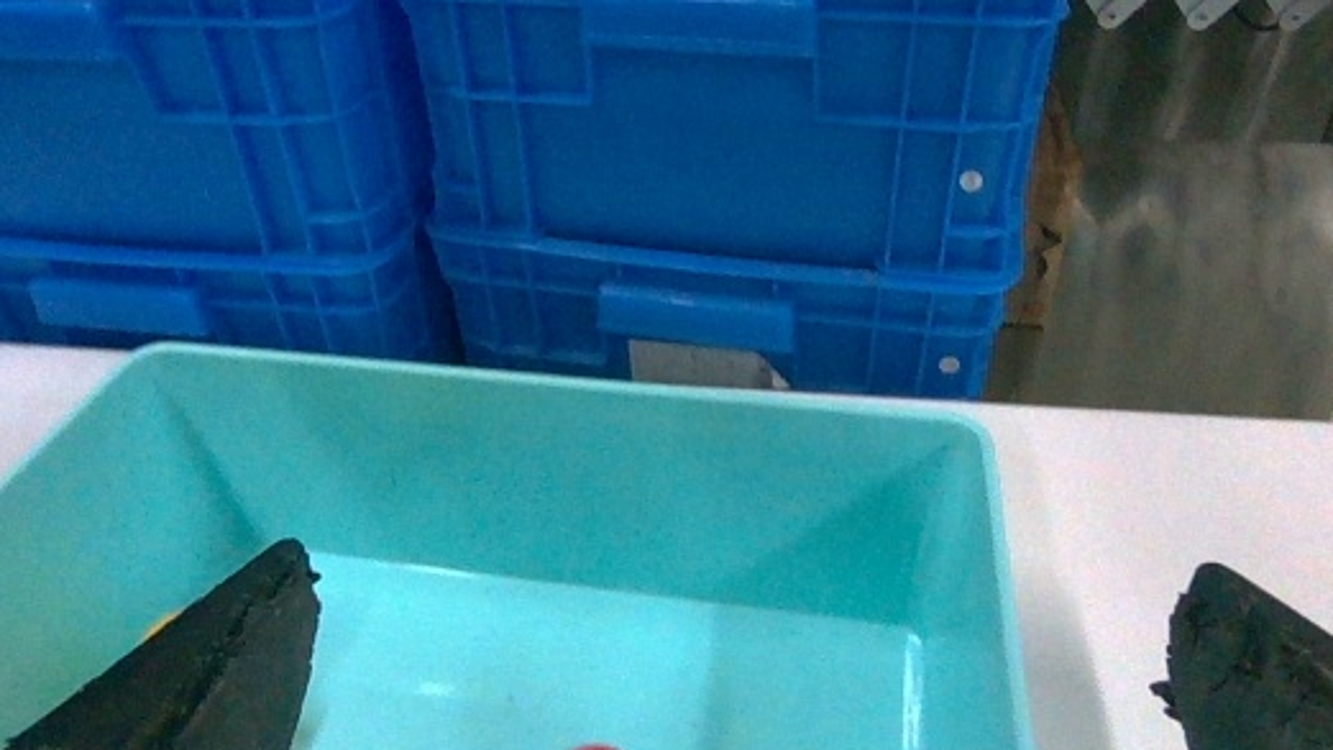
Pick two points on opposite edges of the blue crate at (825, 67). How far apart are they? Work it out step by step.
Real size ≈ 29.9 cm
Edge pixels: (431, 121), (1052, 37)
Size in the image = √((1052 - 431)² + (121 - 37)²) = 627 px
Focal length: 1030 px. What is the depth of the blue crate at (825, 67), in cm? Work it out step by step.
Depth = focal length · real size / size in the image = 1030 · 29.9 / 627 = 49.1 cm
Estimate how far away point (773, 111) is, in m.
0.48
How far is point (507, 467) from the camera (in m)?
0.39
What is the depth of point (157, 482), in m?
0.40
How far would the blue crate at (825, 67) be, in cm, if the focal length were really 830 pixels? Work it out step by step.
Depth = focal length · real size / size in the image = 830 · 29.9 / 627 = 39.6 cm
